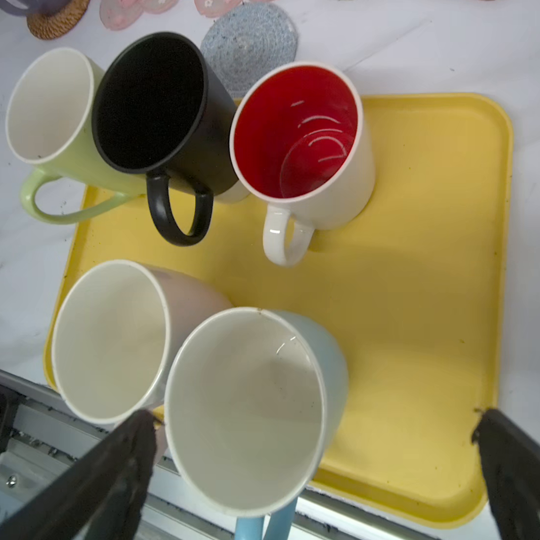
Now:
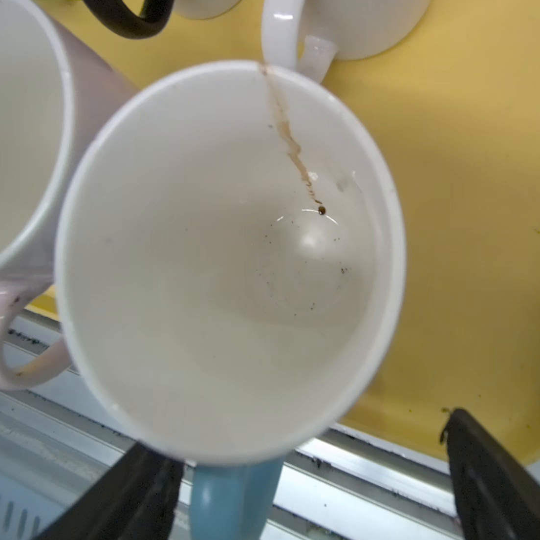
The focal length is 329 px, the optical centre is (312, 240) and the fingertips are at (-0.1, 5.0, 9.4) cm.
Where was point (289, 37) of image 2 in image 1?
[279, 243]
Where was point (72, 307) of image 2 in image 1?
[174, 435]
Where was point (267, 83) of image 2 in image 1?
[261, 316]
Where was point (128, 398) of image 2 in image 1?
[205, 485]
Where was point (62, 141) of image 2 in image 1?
[165, 341]
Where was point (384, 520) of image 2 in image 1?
out of view
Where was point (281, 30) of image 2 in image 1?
[274, 239]
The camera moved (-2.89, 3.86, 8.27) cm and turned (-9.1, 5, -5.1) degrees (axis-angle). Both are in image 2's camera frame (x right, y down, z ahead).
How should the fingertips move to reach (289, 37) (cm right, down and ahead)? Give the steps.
Same point in image 1: (279, 243)
Lens distortion: small, but non-square pixels can throw off triangulation
Depth by eye ≈ 12.2 cm
Right of the camera ≈ -0.9 cm
Down from the camera ≈ -7.1 cm
From the fingertips = (right, down, depth) - fingertips = (-0.9, -7.1, 12.2) - (-0.1, 5.0, 9.4) = (-0.8, -12.1, 2.8) cm
Would the fingertips close on that exact spot? no
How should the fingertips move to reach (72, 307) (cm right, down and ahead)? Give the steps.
Same point in image 1: (174, 435)
Lens distortion: small
Corrected for the turn = (174, 435) rotated by (9.1, -5, 5.1) degrees = (137, 363)
Parallax in x = 137 - 72 = 65 px
Pixels from centre = 137 - 312 = -175 px
Depth = (focal length · move right - pixels from centre · move ahead) / parallax = (329 · (-2.89) - (-175) · 8.27) / 65 = (-950.81 - (-1447.25)) / 65 = 496.44 / 65 = 7.6 cm
Right of the camera = (x - centre x) · depth / focal length = (72 - 312) · 7.6 / 329 = -5.5 cm
Down from the camera = (y - centre y) · depth / focal length = (307 - 240) · 7.6 / 329 = 1.5 cm
From the fingertips = (right, down, depth) - fingertips = (-5.5, 1.5, 7.6) - (-0.1, 5.0, 9.4) = (-5.4, -3.5, -1.8) cm
Would the fingertips close on that exact spot? no
